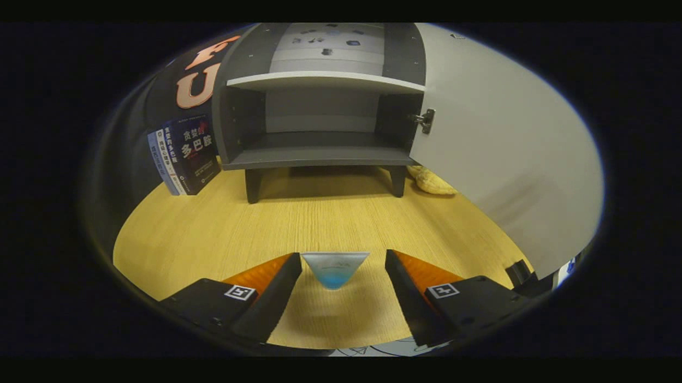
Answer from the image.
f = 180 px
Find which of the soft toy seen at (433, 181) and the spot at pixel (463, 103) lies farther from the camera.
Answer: soft toy seen at (433, 181)
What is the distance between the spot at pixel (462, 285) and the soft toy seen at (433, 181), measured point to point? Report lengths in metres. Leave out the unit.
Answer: 0.44
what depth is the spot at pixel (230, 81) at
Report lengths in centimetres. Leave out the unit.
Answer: 24
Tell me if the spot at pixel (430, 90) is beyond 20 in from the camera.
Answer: nope
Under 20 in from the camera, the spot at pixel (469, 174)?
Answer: yep
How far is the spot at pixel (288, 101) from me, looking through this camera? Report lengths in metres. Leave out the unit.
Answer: 0.54
